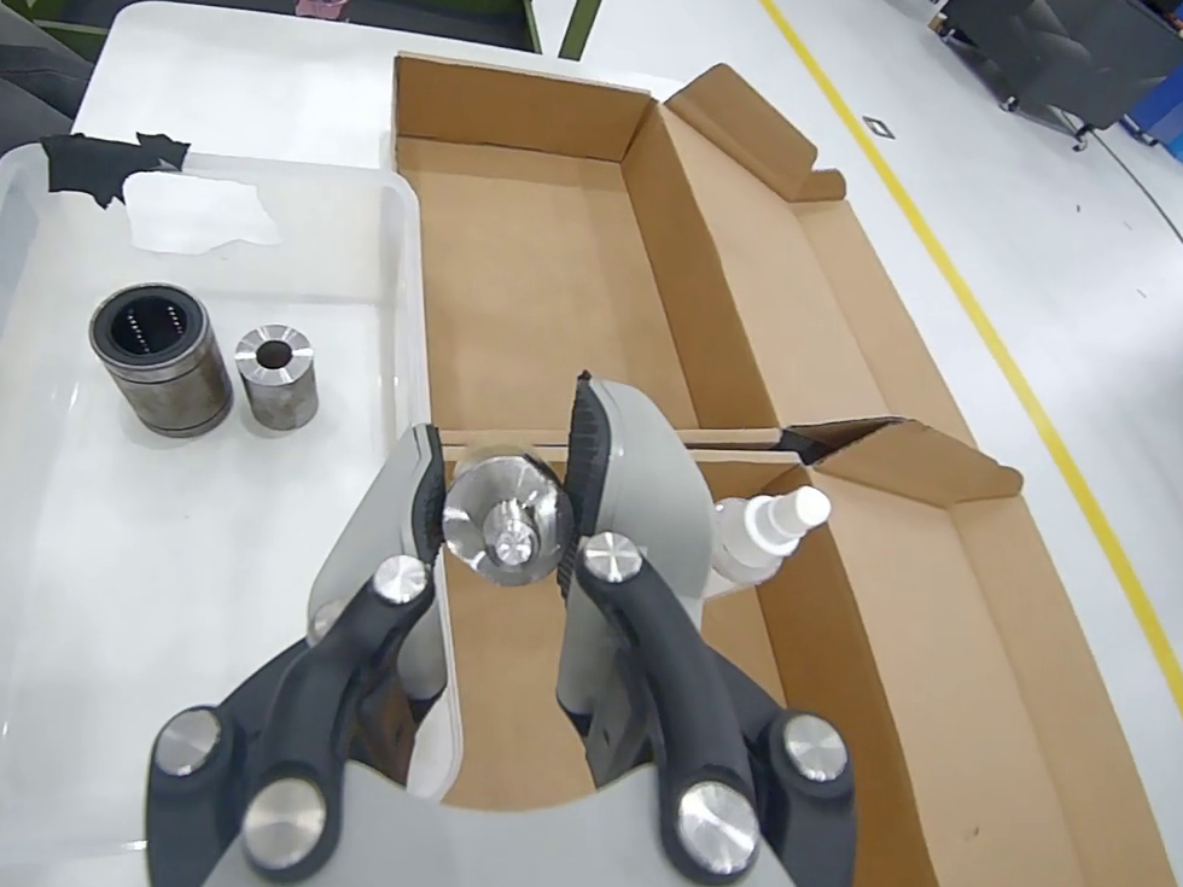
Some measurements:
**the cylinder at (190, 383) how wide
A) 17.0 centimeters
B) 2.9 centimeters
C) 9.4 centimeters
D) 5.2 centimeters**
D) 5.2 centimeters

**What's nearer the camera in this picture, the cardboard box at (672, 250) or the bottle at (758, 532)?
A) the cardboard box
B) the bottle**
B) the bottle

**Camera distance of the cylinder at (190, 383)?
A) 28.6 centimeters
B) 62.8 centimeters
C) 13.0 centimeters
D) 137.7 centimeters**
A) 28.6 centimeters

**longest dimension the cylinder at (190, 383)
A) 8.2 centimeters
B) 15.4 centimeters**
A) 8.2 centimeters

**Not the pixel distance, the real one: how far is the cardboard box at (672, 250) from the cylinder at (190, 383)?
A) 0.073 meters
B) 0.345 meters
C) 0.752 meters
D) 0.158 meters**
B) 0.345 meters

